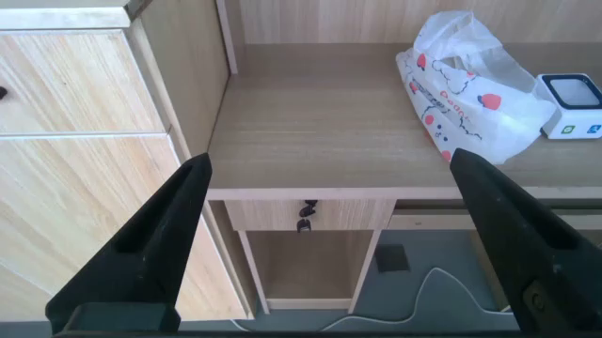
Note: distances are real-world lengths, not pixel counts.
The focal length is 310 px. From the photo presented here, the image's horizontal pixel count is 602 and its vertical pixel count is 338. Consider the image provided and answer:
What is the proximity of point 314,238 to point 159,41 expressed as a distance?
0.771 metres

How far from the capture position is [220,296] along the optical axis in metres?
0.745

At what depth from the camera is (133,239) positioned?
0.086 metres

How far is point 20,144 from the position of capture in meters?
0.375

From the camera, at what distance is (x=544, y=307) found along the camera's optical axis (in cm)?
7.7

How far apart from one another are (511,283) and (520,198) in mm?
26

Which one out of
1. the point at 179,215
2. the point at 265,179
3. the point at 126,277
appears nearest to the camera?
the point at 126,277

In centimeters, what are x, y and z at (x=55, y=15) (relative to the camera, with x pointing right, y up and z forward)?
(-21.3, 14.4, 26.6)

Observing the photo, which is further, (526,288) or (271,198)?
(271,198)

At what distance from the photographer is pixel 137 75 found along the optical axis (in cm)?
31.1

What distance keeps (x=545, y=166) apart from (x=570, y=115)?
9.1 centimetres

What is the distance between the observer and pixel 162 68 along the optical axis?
1.093 ft

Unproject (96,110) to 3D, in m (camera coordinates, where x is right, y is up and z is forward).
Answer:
(-0.228, 0.078, 0.342)

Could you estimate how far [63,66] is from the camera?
0.303m

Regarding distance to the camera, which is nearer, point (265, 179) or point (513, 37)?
point (265, 179)

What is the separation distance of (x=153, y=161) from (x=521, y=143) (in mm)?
493

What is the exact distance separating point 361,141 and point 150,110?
0.313 m

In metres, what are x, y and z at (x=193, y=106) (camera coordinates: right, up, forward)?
(-0.150, 0.102, 0.431)

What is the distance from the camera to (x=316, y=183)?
1.484ft

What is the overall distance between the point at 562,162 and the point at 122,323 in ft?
2.004

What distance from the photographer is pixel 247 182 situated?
45.2 centimetres

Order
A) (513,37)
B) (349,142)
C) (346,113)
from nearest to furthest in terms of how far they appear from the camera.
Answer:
(349,142) → (346,113) → (513,37)

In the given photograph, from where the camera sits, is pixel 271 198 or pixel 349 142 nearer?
pixel 271 198
